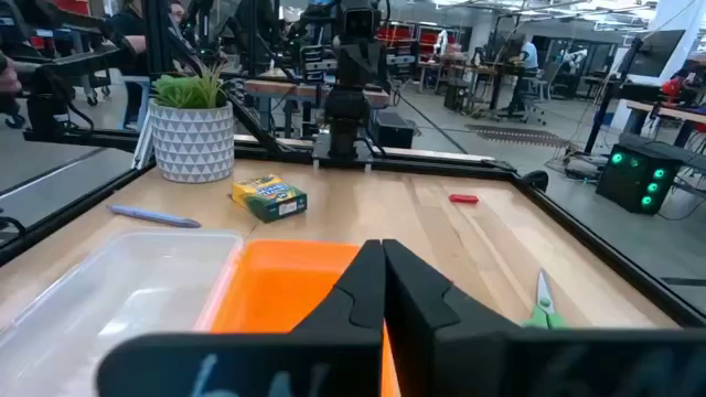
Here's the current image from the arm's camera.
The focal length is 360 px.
In this photo, the way the red eraser must go, left or right, to reach the yellow-green crayon box @ (270, 197) is left.
Moving the yellow-green crayon box @ (270, 197) over to the green-handled scissors requires a horizontal shift in the frame to the right.
The answer for where the green-handled scissors is vertically in the image relative to the red eraser is down.
Relative to the green-handled scissors, the red eraser in camera depth is farther.
Vertical direction in the photo, the yellow-green crayon box @ (270, 197) to the green-handled scissors: down.
